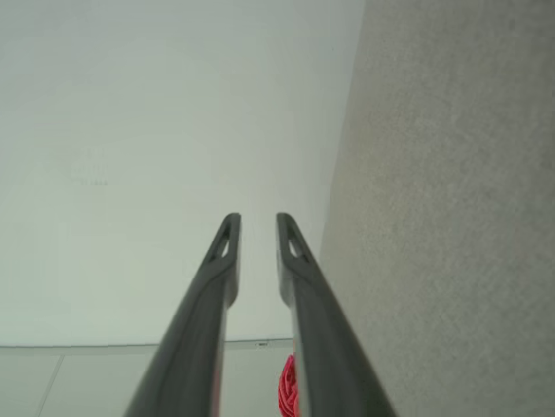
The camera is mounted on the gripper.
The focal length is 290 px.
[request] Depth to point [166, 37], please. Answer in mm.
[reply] 492 millimeters.
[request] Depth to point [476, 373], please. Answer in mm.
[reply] 165 millimeters.
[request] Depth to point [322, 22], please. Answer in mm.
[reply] 506 millimeters.
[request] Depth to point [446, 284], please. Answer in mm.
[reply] 186 millimeters.
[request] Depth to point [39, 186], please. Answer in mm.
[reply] 631 millimeters.
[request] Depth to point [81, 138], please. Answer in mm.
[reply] 580 millimeters.
